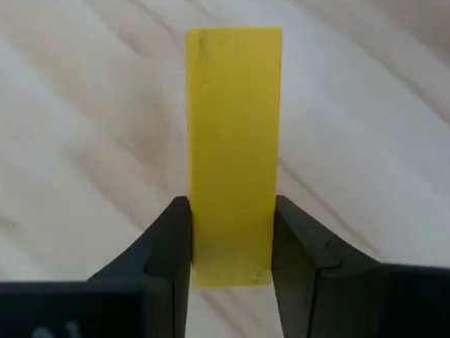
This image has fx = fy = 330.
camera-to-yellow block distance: 8.5 cm
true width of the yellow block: 2.3 cm
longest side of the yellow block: 7.0 cm
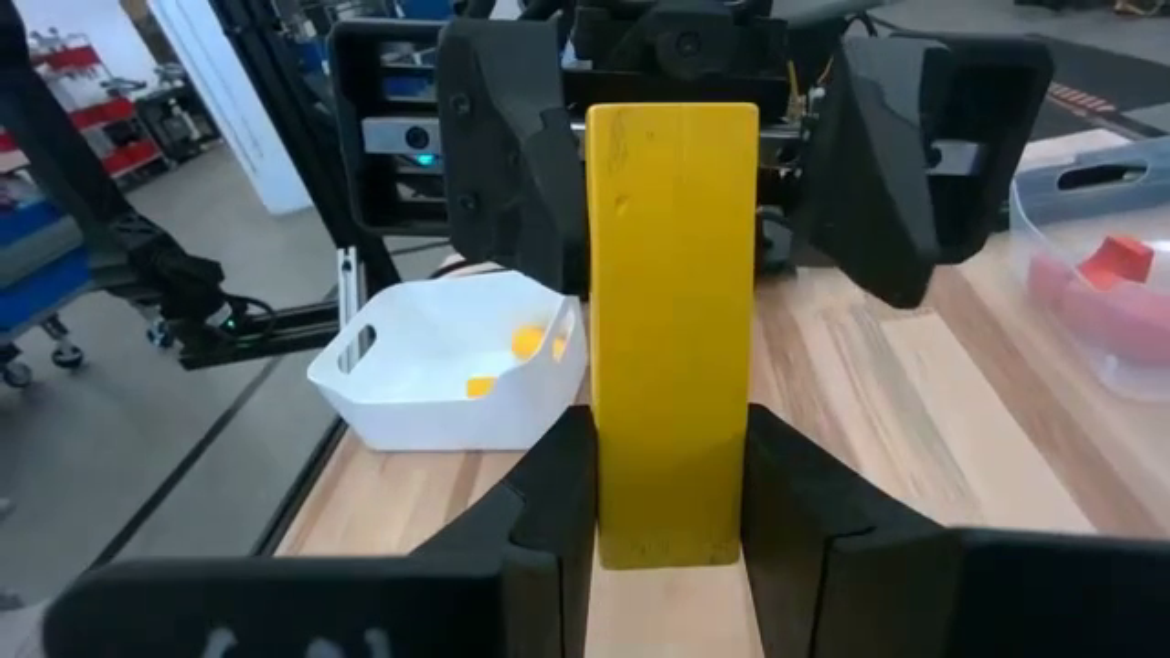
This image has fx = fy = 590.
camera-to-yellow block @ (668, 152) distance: 8.6 cm
